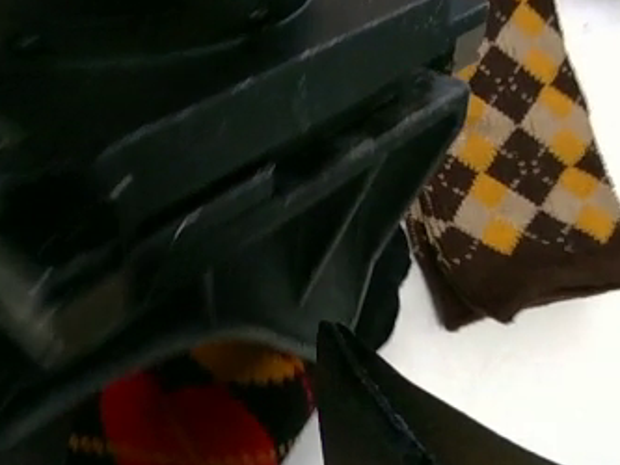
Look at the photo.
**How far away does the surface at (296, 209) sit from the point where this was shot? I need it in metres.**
0.099 m.

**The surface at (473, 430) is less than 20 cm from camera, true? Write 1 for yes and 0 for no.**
1

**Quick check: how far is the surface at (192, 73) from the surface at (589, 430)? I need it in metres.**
0.224 m.

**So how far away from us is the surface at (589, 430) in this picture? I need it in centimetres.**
25.7 cm.

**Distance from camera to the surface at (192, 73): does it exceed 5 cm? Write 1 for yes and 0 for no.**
1

